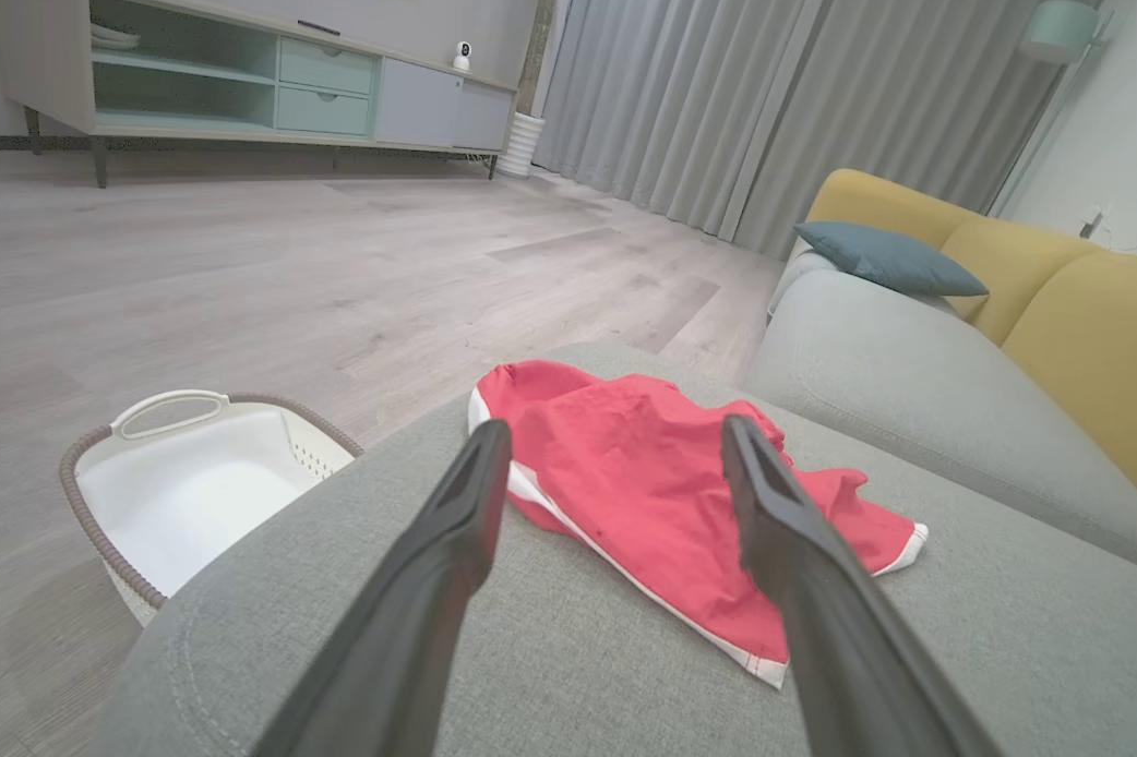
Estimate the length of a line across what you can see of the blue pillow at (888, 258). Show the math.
True span ≈ 65.3 cm
Edges: (796, 224), (986, 294)
Span in the image = √((986 − 796)² + (294 − 224)²) = 202 px
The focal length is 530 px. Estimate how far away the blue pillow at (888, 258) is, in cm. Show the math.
Distance = focal length × true span / span in the image = 530 × 65.3 / 202 = 171.3 cm
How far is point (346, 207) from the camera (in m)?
1.85
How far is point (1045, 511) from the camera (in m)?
0.63
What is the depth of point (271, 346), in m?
1.01
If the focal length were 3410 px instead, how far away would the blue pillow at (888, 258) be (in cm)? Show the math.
Distance = focal length × true span / span in the image = 3410 × 65.3 / 202 = 1102.3 cm
